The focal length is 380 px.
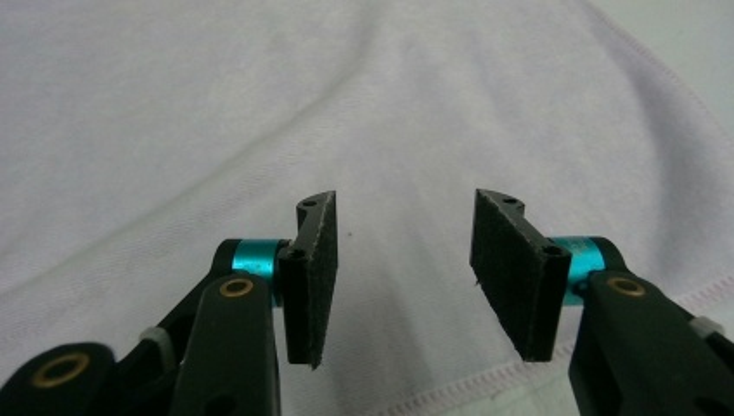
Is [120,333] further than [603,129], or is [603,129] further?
[603,129]

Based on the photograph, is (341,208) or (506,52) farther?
(506,52)

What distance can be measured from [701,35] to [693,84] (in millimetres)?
41

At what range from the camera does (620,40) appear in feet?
0.648

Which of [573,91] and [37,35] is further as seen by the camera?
[37,35]

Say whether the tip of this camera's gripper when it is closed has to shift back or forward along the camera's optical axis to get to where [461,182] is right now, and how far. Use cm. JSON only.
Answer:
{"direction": "forward", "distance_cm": 3.9}

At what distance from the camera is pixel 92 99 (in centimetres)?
18.5

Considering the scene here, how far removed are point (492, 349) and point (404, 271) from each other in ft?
0.125

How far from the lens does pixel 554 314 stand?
0.072 m

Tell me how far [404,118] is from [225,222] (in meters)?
0.087

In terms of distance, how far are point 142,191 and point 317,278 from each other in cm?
11.5

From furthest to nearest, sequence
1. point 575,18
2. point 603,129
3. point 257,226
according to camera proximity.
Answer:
point 575,18 > point 603,129 > point 257,226

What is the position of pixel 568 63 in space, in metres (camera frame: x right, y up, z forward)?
(0.102, 0.073, 0.189)

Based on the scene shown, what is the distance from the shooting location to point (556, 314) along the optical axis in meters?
0.072

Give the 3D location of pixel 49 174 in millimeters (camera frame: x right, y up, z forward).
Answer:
(-138, 15, 163)

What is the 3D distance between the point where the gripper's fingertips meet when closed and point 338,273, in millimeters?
34

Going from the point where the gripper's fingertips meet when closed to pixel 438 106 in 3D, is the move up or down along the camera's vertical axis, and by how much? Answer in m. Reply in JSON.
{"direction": "up", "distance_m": 0.052}

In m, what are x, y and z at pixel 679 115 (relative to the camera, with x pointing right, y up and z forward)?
(0.144, 0.042, 0.172)

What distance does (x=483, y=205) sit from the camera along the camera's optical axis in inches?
3.76

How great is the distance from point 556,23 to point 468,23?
1.93 inches

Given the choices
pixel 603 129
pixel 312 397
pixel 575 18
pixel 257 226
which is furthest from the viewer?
pixel 575 18

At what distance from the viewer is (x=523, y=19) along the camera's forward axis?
0.680 ft

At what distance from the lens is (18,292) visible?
137 mm

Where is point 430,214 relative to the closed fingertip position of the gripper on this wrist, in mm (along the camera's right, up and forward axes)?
(16, 4, 32)

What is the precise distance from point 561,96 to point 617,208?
0.061 m

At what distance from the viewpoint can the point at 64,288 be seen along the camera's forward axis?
136 millimetres

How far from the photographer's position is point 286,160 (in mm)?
160
